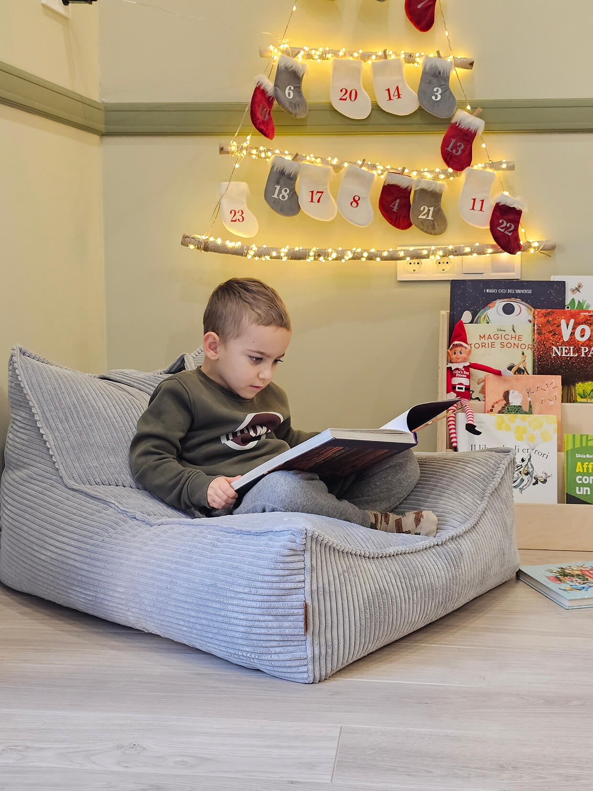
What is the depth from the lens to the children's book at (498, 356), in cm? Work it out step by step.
Opposite edges: (482, 324), (482, 401)
Physical size across the line of sight ≈ 21.3 cm
Size in pixels = 401 - 324 = 77 px
Focal length ≈ 750 px
Depth = focal length × physical size / size in pixels = 750 × 21.3 / 77 = 207.5 cm
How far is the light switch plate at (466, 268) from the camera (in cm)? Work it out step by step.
Opposite edges: (396, 269), (520, 265)
Physical size across the line of sight ≈ 35.7 cm
Size in pixels = √((520 - 396)² + (269 - 265)²) = 124 px
Depth = focal length × physical size / size in pixels = 750 × 35.7 / 124 = 215.9 cm
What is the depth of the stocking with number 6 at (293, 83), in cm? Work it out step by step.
Opposite edges: (287, 56), (291, 115)
Physical size across the line of sight ≈ 16.2 cm
Size in pixels = √((291 - 287)² + (115 - 56)²) = 59 px
Depth = focal length × physical size / size in pixels = 750 × 16.2 / 59 = 205.9 cm
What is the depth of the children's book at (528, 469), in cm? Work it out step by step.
Opposite edges: (458, 451), (557, 451)
Physical size across the line of sight ≈ 25.6 cm
Size in pixels = 557 - 458 = 99 px
Depth = focal length × physical size / size in pixels = 750 × 25.6 / 99 = 193.9 cm
